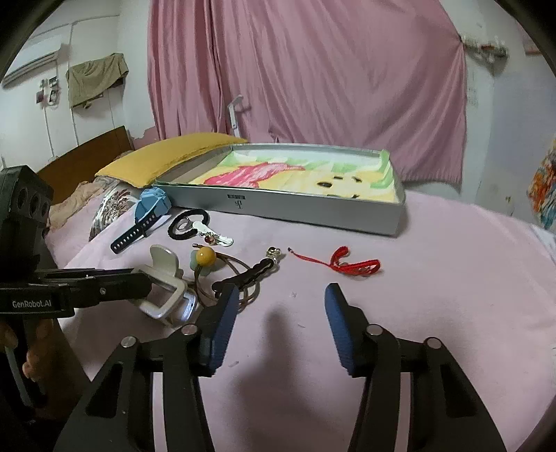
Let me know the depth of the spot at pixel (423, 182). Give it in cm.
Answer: 113.3 cm
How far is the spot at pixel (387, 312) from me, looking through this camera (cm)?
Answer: 13.8 cm
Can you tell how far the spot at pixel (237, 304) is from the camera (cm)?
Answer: 11.1 cm
